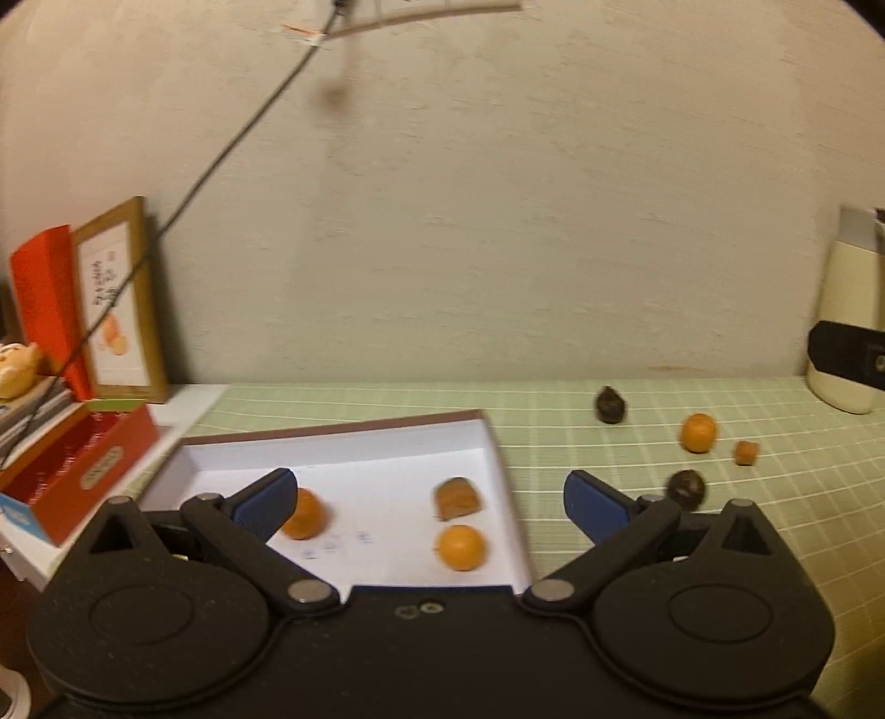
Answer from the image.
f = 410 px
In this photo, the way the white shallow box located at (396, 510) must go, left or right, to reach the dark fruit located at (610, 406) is right.
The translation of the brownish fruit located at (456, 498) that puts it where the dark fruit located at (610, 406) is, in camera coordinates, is 0.17 metres right, 0.06 metres up and 0.10 metres forward.
